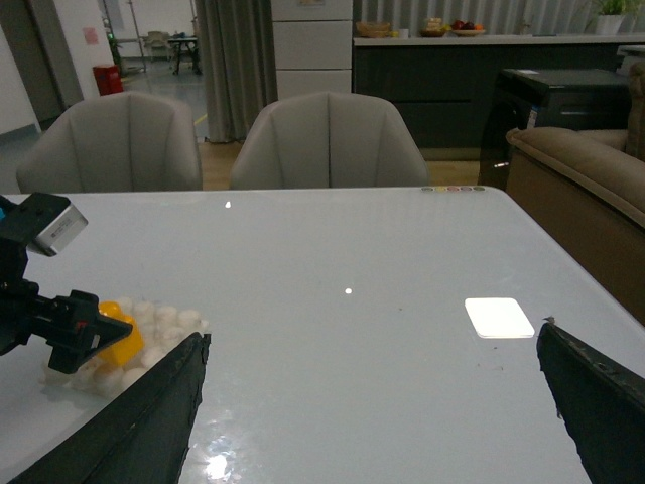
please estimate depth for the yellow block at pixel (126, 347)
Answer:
Depth: 15.3 in.
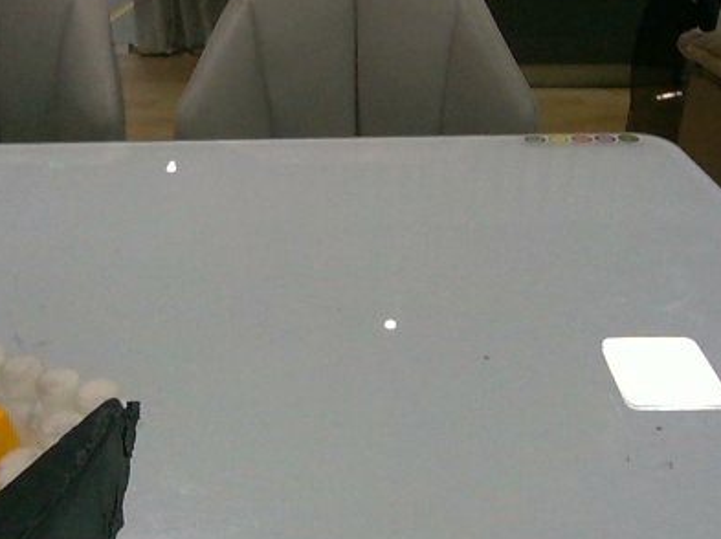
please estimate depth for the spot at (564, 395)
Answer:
Depth: 19.7 in.
